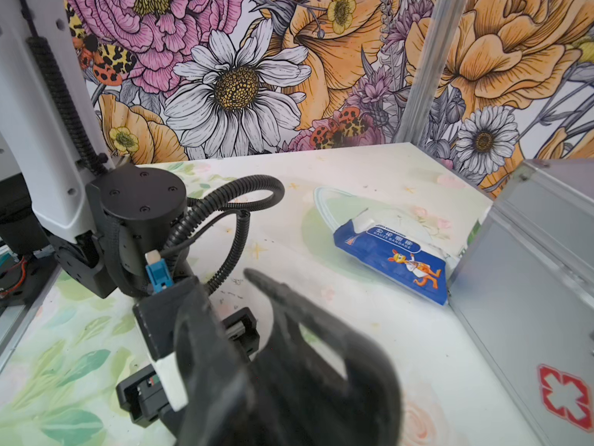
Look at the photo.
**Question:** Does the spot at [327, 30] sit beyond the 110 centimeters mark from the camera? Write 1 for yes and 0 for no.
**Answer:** 0

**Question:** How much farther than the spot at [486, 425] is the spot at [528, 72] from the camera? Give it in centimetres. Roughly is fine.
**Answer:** approximately 24 centimeters

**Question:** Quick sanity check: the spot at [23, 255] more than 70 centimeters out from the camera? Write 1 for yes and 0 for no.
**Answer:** 0

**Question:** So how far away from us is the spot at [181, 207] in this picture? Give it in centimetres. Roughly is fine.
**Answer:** approximately 18 centimeters

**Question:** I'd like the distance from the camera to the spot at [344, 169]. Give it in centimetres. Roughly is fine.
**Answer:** approximately 58 centimeters

